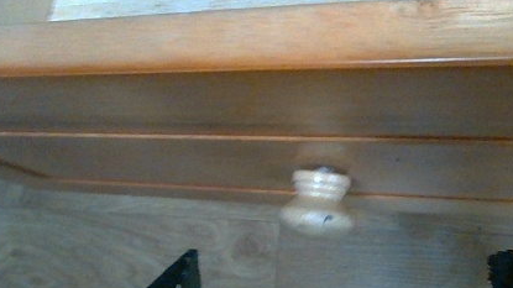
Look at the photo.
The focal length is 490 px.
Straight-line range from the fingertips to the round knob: five centimetres.
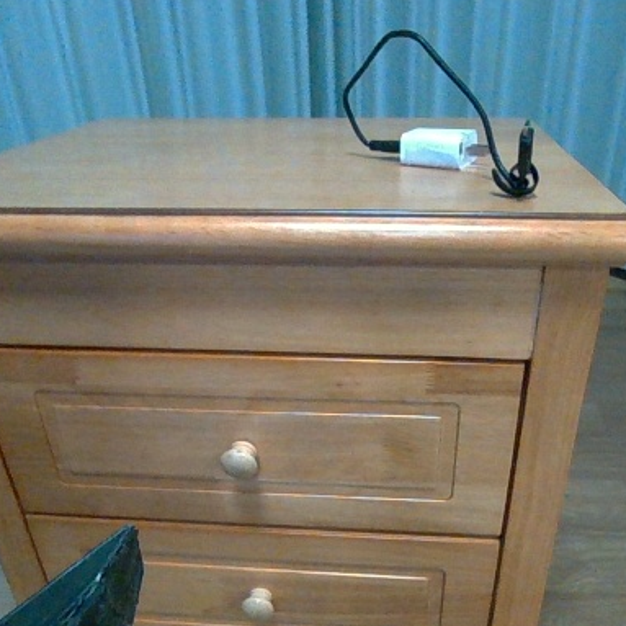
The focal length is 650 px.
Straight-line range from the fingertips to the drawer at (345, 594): forty-four centimetres.
